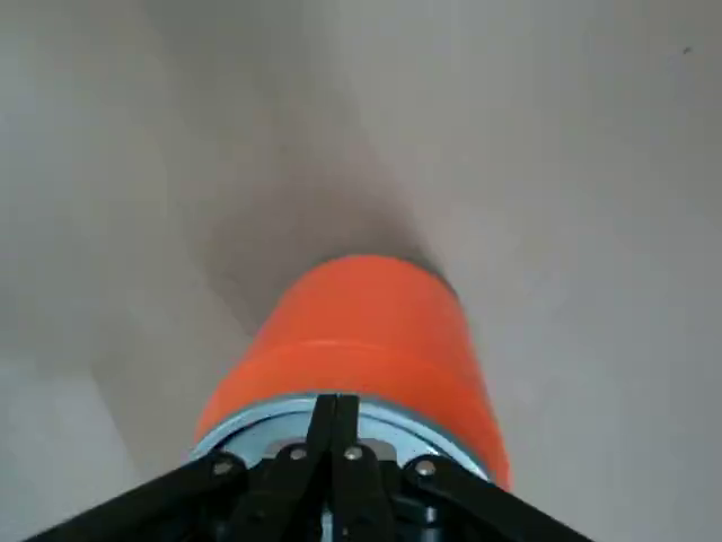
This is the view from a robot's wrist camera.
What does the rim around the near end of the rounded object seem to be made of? Shiny metal, it seems
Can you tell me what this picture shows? A black gripper with its jaws closed is in front of an orange cylindrical object with a silvery end, set against a plain pale grey surface.
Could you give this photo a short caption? Black gripper over an orange cylinder
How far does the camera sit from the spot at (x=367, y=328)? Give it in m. 0.215
